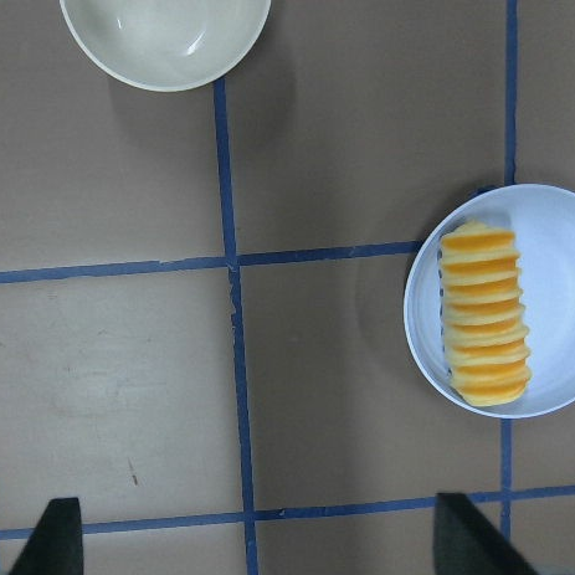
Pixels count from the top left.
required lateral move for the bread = Right
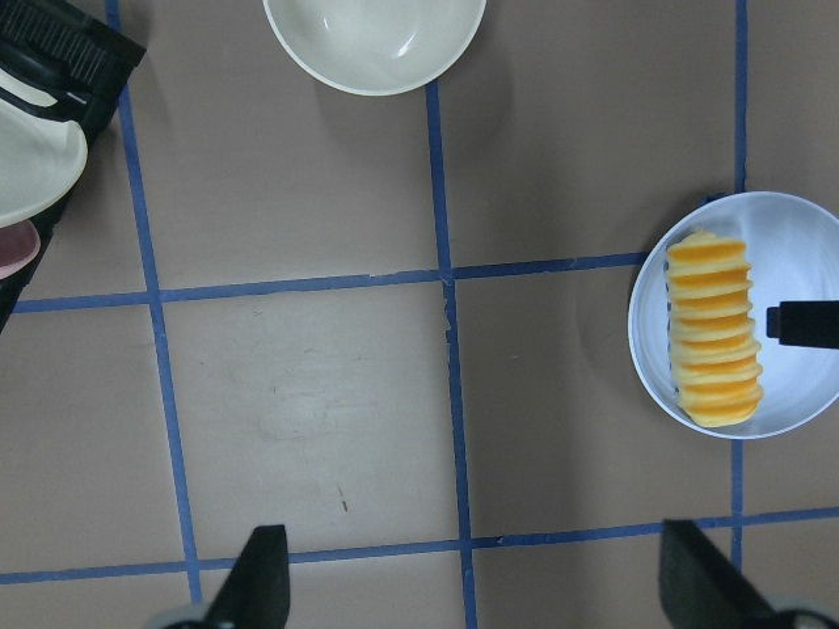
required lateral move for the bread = Right
